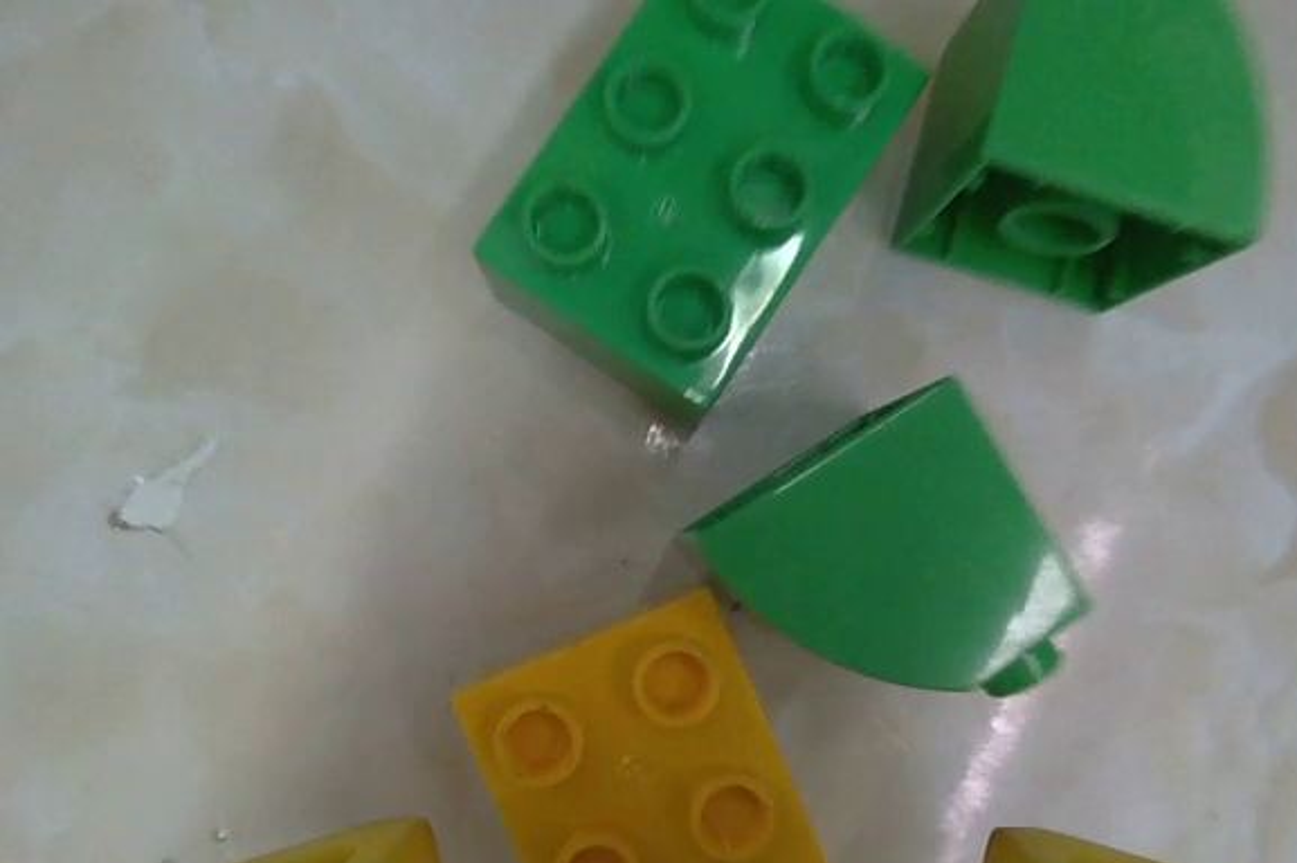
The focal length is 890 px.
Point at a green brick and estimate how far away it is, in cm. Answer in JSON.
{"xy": [697, 192], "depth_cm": 9.8}
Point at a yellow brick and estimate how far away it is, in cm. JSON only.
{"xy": [657, 850], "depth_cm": 9.8}
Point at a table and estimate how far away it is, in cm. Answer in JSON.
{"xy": [270, 338], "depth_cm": 11.4}
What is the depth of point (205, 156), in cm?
11.2
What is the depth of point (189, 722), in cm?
11.3
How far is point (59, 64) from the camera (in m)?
0.11
